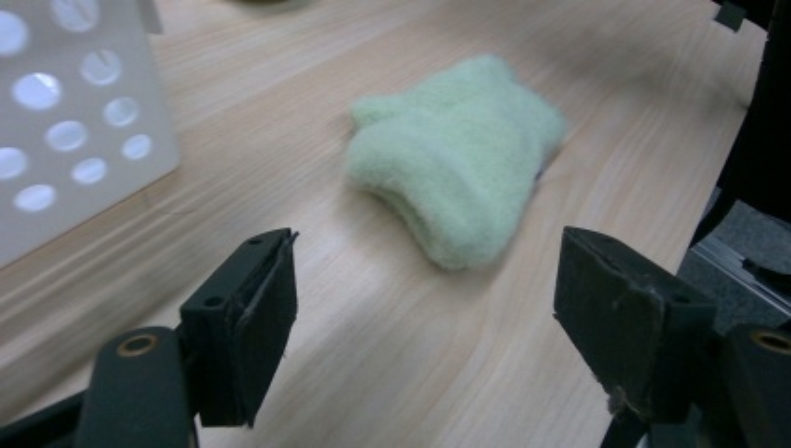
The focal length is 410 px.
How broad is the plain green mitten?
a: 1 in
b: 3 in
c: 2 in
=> b: 3 in
